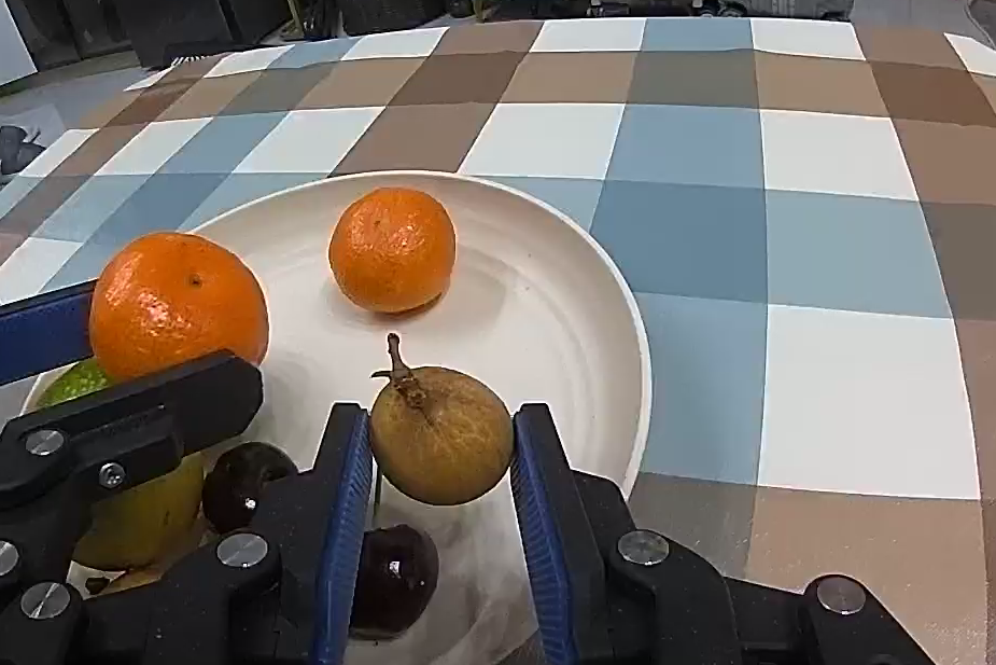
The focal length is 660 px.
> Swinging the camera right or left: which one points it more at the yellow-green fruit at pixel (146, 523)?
Left
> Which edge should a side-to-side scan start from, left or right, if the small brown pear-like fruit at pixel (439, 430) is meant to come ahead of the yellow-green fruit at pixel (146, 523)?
Right
